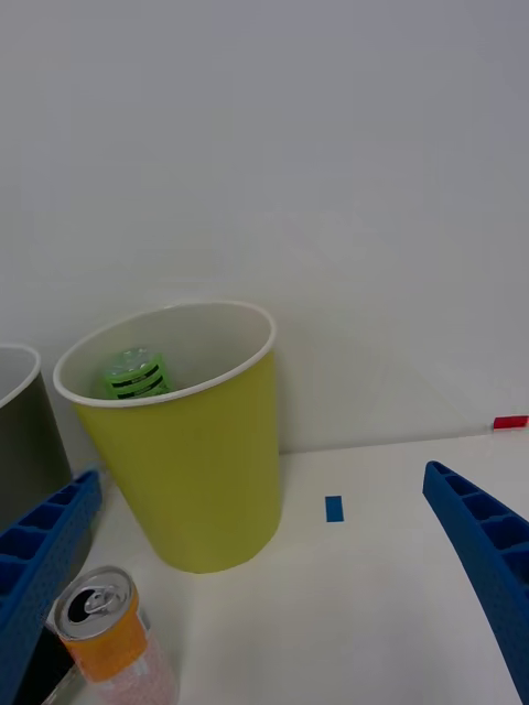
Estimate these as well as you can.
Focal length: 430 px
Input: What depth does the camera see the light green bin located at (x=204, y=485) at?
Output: approx. 14.9 inches
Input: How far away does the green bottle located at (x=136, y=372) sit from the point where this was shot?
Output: approx. 17.3 inches
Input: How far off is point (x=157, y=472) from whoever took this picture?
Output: approx. 14.3 inches
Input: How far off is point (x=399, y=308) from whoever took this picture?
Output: approx. 19.2 inches
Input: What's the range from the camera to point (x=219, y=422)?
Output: approx. 13.7 inches
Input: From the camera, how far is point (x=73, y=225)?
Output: approx. 17.9 inches
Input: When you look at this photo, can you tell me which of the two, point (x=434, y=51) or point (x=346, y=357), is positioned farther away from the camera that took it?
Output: point (x=346, y=357)
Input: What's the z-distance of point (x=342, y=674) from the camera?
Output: approx. 13.4 inches
